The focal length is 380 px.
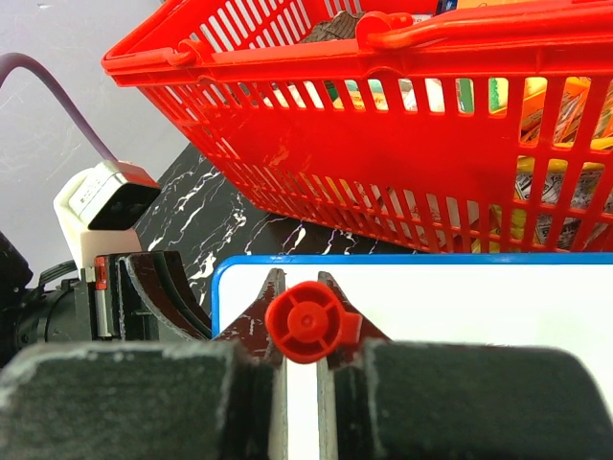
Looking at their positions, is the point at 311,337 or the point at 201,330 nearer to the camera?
the point at 311,337

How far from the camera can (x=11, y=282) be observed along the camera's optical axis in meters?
0.242

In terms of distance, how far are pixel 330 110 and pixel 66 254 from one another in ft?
1.798

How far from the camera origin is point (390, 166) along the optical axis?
10.49 inches

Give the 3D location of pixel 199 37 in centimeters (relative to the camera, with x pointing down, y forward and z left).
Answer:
(-21.0, 39.8, 11.8)

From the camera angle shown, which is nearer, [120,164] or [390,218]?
[120,164]

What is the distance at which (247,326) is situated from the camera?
0.308 ft

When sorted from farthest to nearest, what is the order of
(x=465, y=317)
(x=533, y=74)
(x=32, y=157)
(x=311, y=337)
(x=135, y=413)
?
(x=32, y=157), (x=465, y=317), (x=533, y=74), (x=311, y=337), (x=135, y=413)

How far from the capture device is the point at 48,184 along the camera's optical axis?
0.559 meters

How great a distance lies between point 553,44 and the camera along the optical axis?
13.4cm

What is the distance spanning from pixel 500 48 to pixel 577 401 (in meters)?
0.146

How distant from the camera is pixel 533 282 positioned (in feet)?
0.577

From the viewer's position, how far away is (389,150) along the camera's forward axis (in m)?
0.252

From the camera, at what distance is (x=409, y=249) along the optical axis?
0.377 m

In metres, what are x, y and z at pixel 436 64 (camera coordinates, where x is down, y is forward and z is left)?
(-0.076, 0.166, -0.056)

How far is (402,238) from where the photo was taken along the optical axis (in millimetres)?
355

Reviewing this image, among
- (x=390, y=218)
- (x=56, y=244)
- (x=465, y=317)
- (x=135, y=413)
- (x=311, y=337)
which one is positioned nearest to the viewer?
(x=135, y=413)

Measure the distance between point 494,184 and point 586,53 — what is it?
0.339 ft

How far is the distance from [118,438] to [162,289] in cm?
22.6

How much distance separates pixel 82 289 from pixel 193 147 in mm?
502

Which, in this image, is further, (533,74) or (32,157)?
(32,157)

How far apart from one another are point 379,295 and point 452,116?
10.4cm

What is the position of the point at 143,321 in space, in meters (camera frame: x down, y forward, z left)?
(0.057, 0.242, 0.108)
